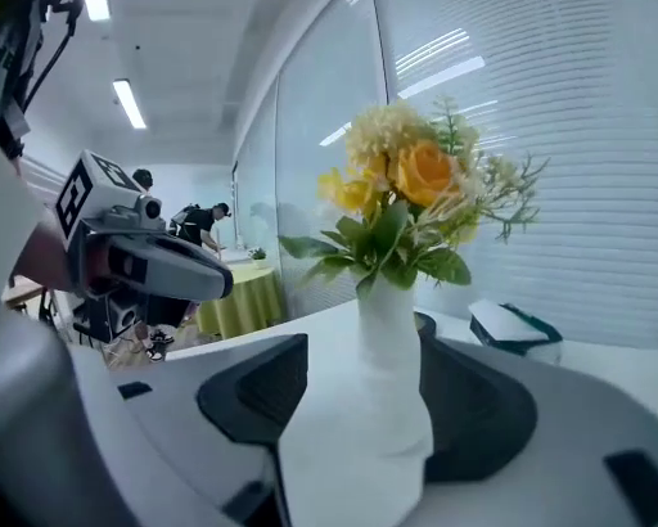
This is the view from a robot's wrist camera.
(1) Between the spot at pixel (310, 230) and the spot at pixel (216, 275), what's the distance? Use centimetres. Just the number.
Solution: 96.2
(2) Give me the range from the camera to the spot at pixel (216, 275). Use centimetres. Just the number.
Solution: 14.1
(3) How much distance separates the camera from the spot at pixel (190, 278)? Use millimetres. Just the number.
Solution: 134
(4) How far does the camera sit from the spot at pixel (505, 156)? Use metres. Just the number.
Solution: 0.259
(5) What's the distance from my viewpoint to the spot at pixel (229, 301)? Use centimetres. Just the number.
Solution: 112.4
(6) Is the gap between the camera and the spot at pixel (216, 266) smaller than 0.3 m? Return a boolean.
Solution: True
